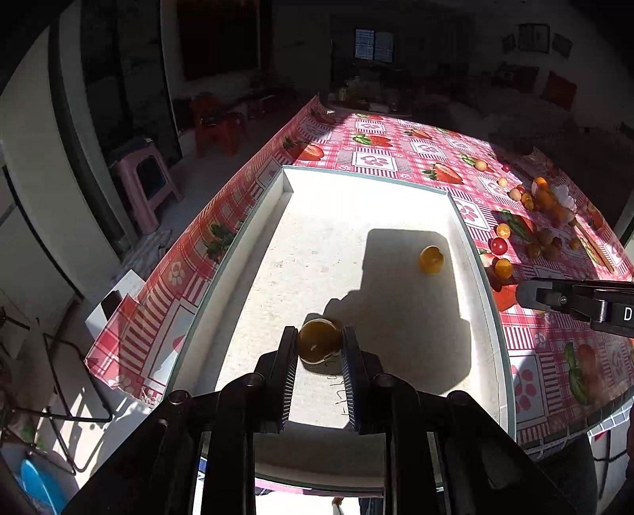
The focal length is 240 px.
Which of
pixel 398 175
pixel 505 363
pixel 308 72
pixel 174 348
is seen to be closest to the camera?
pixel 505 363

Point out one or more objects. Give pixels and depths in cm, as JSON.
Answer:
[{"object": "white tray", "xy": [482, 277], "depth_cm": 17.1}, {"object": "yellow-brown fruit", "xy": [319, 341], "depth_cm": 11.2}]

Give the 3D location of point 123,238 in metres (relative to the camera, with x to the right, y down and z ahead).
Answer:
(-0.977, -0.162, 0.928)

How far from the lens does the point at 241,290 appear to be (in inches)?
7.55

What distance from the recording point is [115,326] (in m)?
0.103

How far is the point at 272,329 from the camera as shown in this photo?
17.1 cm

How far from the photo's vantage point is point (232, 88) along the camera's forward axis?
2218 millimetres

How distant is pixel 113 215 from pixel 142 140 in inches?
16.69

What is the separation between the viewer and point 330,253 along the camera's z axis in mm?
223

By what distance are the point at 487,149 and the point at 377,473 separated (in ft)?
2.582

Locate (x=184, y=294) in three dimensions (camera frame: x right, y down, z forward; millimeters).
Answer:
(-104, 18, 168)

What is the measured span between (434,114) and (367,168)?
93.75 inches

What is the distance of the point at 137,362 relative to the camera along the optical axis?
0.389 ft

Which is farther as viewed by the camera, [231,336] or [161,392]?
[231,336]

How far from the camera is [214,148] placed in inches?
70.72

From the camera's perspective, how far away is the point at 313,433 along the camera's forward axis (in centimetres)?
12.3

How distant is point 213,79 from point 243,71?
0.666 metres

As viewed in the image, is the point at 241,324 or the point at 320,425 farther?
the point at 241,324
